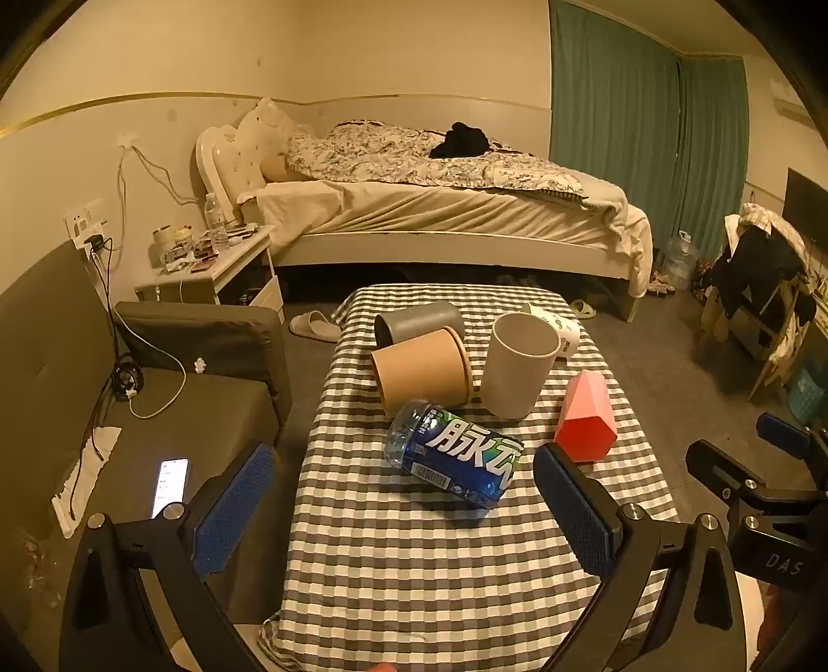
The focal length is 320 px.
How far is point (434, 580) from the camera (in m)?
0.208
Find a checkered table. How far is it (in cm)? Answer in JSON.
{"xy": [414, 559], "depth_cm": 22.4}
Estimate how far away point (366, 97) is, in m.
1.970
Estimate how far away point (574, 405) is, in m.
0.285
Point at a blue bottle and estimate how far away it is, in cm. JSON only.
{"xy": [456, 458], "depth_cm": 23.6}
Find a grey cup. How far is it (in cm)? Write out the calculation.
Location: (419, 323)
Edge pixels: (374, 329), (461, 317)
Apparent size = √((461 − 374)² + (329 − 317)²) = 88 px
Real size ≈ 11.1 cm
Distance from the camera = focal length × real size / apparent size = 320 × 11.1 / 88 = 40.4 cm
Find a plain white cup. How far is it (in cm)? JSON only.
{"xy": [520, 364], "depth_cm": 28.1}
